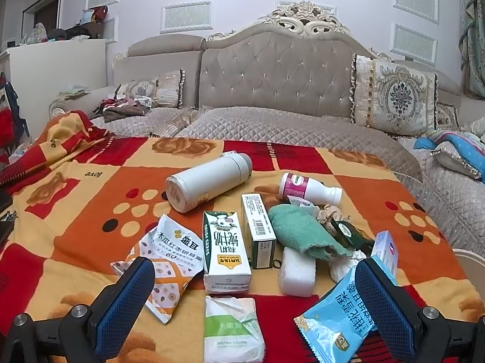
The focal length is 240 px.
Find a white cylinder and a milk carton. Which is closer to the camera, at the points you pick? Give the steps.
White cylinder: pixel (193, 187), depth ≈ 37.1 cm
Milk carton: pixel (228, 272), depth ≈ 24.4 cm
Comparison: 24.4 < 37.1
Closer to the camera: milk carton
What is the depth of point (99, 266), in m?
0.27
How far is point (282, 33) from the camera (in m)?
1.50
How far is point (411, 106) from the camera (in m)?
1.35
